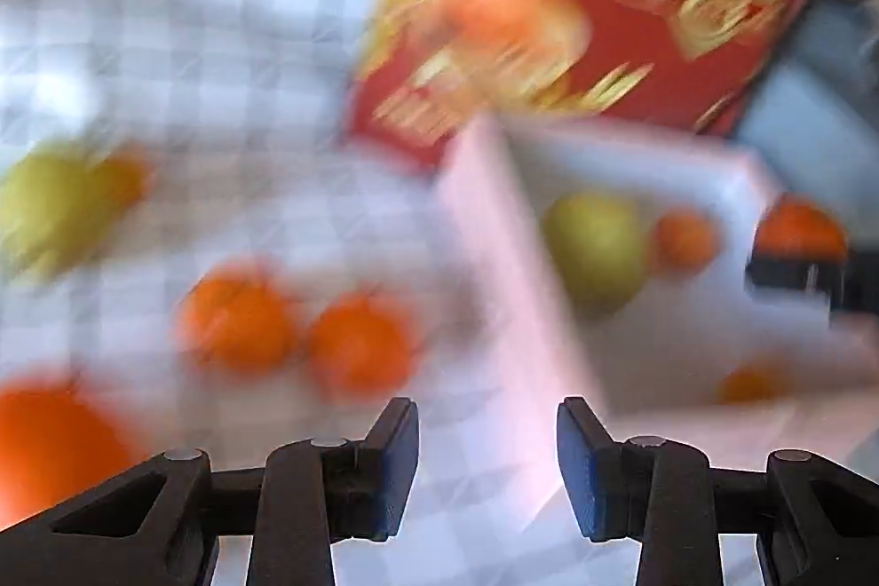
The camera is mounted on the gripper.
[request] Quick check: how far is the pink box at pixel (652, 365) from the green fruit at pixel (593, 233)? Round it. Use a full sentence.
[reply] The pink box at pixel (652, 365) and the green fruit at pixel (593, 233) sit about 8 cm from each other.
[request] check: width of the small orange at pixel (360, 341) < 3 cm? (Y/N)
[reply] N
[request] please estimate depth for the small orange at pixel (360, 341)
Round it. Use a full sentence.
[reply] Looking through the camera, the small orange at pixel (360, 341) is about 25 cm away.
[request] What's the distance to the green fruit at pixel (593, 233) from the camera position? Round it. Use a full sentence.
[reply] From where the picture was taken, the green fruit at pixel (593, 233) is about 32 cm away.
